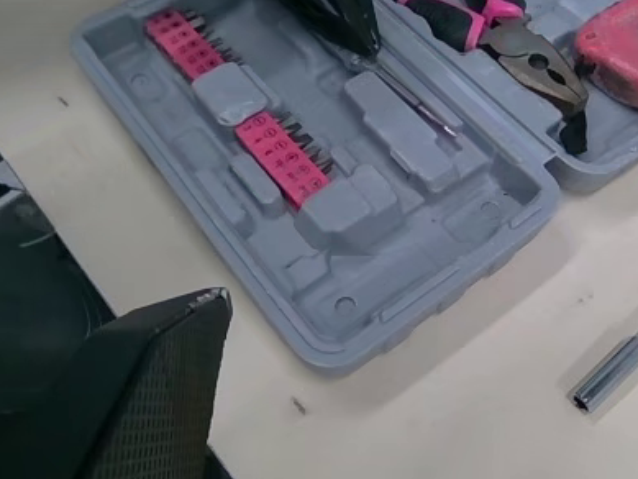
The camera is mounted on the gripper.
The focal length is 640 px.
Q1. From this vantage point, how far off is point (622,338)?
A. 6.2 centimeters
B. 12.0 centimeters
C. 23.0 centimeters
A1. C.

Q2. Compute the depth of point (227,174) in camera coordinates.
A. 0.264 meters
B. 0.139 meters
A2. A.

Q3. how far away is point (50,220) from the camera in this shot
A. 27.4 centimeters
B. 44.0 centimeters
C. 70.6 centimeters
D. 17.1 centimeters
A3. A.

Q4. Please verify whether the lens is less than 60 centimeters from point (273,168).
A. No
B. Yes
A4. B.

